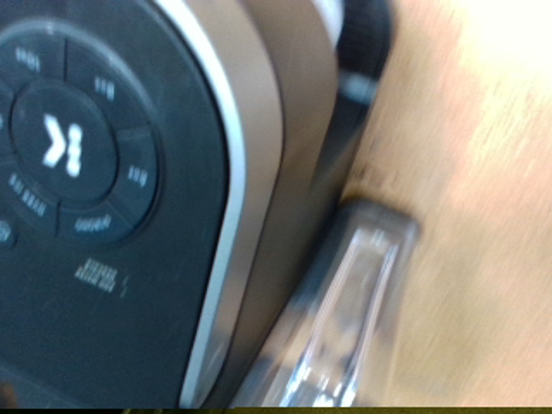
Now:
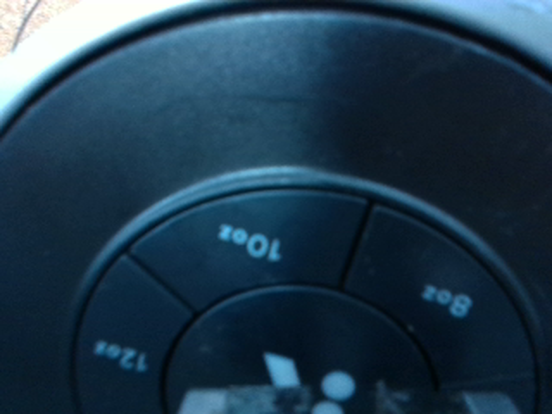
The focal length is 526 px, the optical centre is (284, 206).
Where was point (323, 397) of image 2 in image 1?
[69, 142]
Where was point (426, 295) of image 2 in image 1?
[97, 88]
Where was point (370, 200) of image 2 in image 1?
[65, 39]
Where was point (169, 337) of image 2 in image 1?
[7, 109]
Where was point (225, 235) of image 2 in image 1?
[18, 53]
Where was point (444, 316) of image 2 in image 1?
[106, 98]
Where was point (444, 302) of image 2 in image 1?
[104, 91]
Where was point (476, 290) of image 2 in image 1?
[115, 85]
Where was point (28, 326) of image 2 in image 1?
out of view
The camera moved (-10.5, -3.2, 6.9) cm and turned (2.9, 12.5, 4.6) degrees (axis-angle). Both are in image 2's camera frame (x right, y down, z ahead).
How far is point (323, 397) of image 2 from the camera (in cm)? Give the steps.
In image 1: (69, 142)
Lens distortion: small
Without the rotation = (69, 142) rotated by (-2.9, -12.5, -4.6) degrees = (-83, 187)
Disparity in x = -83 − 323 = -406 px
Pixels from centre = -83 − 284 = -367 px
Depth = (focal length × move right − pixels from centre × move ahead) ÷ disparity = (526 × (-10.5) − (-367) × 6.9) ÷ (-406) = (-5523 − (-2532.3)) ÷ (-406) = -2990.7 ÷ (-406) = 7.4 cm
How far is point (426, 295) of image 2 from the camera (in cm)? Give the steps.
In image 1: (97, 88)
Lens distortion: small
Without the rotation = (97, 88) rotated by (-2.9, -12.5, -4.6) degrees = (-52, 126)
Disparity in x = -52 − 426 = -478 px
Pixels from centre = -52 − 284 = -336 px
Depth = (focal length × move right − pixels from centre × move ahead) ÷ disparity = (526 × (-10.5) − (-336) × 6.9) ÷ (-478) = (-5523 − (-2318.4)) ÷ (-478) = -3204.6 ÷ (-478) = 6.7 cm
